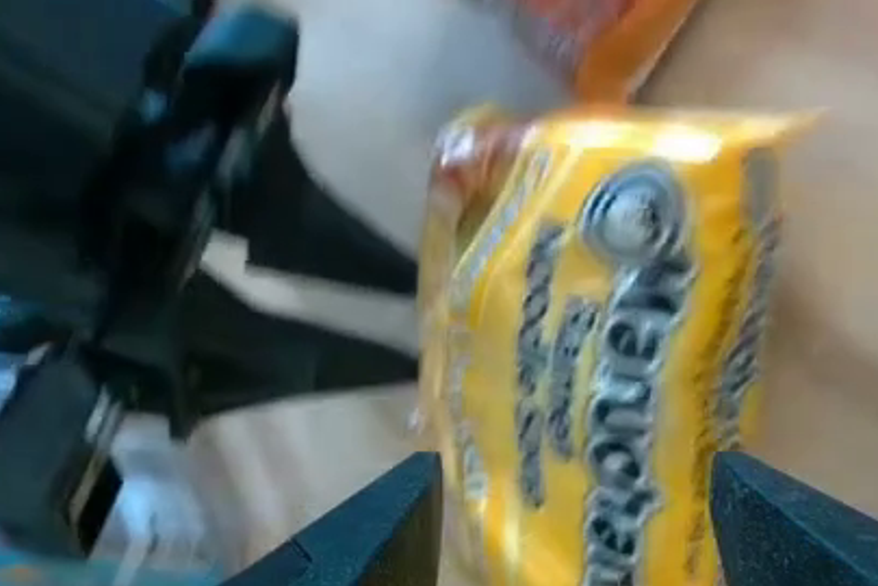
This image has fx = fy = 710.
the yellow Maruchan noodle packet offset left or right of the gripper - Right: 0.005 m
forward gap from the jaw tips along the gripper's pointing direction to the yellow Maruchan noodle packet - 0.039 m
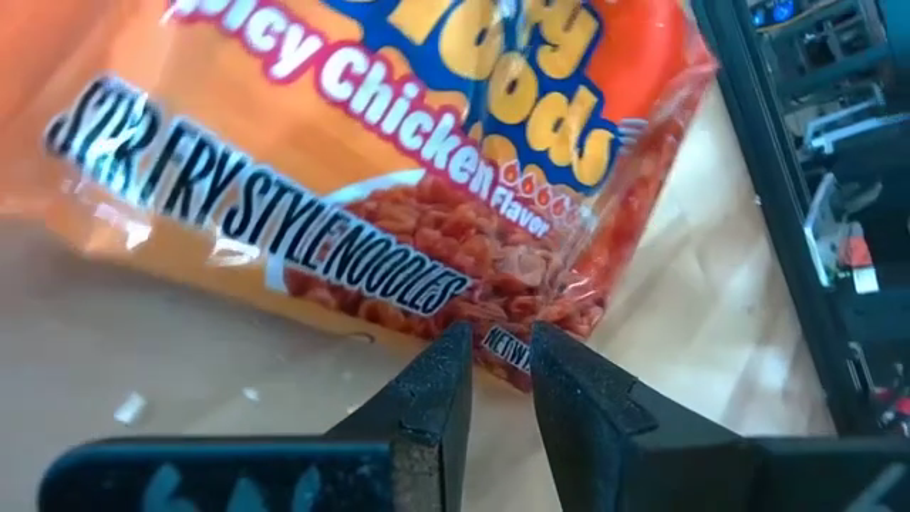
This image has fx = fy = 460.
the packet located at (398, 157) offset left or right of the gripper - Left: 0.021 m
